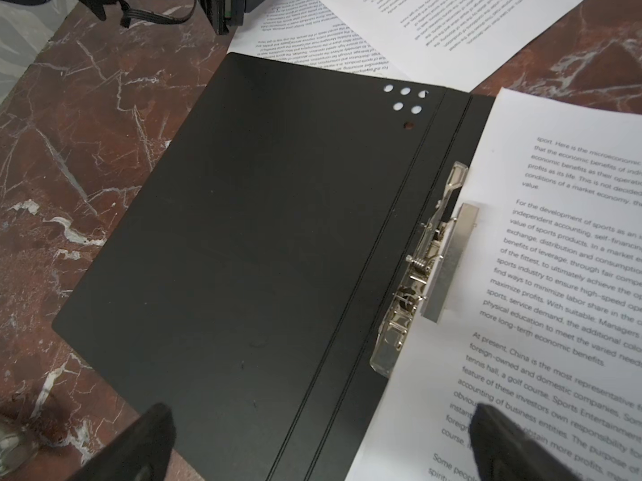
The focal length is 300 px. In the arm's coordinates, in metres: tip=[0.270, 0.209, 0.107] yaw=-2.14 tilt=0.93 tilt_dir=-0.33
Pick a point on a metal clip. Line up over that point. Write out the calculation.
Metal clip: pixel (423, 263)
Where the gripper would land: (364, 405)
Error right in the picture ≈ 0.045 m
Error up in the picture ≈ 0.075 m
Picture right, in the arm's axes = (cos(yaw), sin(yaw)) = (cos(-2.14), sin(-2.14)) = (-0.539, -0.842)
Picture up, in the arm's axes = (-sin(yaw), cos(yaw)) = (0.842, -0.539)
Move = error right · picture right + error up · picture up = 0.045 · (-0.539, -0.842) + 0.075 · (0.842, -0.539) = (0.039, -0.078) m
Target = tip + move = (0.270, 0.209) + (0.039, -0.078) = (0.309, 0.131) m
Length of the move = √(0.039² + (-0.078)²) = 0.087 m
Lined up before moving (within 0.02 m)? 0.087 ≥ 0.02, so no
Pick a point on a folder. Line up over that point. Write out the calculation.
Folder: pixel (286, 240)
Where the gripper would land: (364, 405)
Error right in the picture ≈ -0.052 m
Error up in the picture ≈ 0.105 m
Picture right, in the arm's axes = (cos(yaw), sin(yaw)) = (cos(-2.14), sin(-2.14)) = (-0.539, -0.842)
Picture up, in the arm's axes = (-sin(yaw), cos(yaw)) = (0.842, -0.539)
Move = error right · picture right + error up · picture up = -0.052 · (-0.539, -0.842) + 0.105 · (0.842, -0.539) = (0.116, -0.013) m
Target = tip + move = (0.270, 0.209) + (0.116, -0.013) = (0.386, 0.196) m
Length of the move = √(0.116² + (-0.013)²) = 0.117 m
Lined up before moving (within 0.02 m)? 0.117 ≥ 0.02, so no
